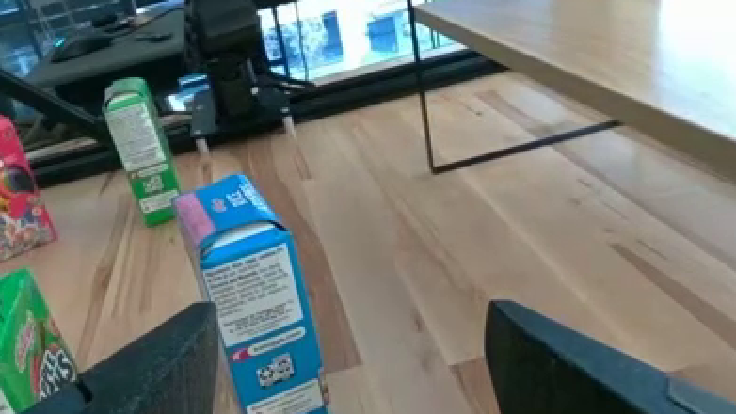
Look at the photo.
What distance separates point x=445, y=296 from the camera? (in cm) 39.8 centimetres
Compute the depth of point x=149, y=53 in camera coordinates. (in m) 1.052 metres
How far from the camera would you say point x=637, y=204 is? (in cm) 46.1 centimetres
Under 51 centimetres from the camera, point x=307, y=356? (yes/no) yes
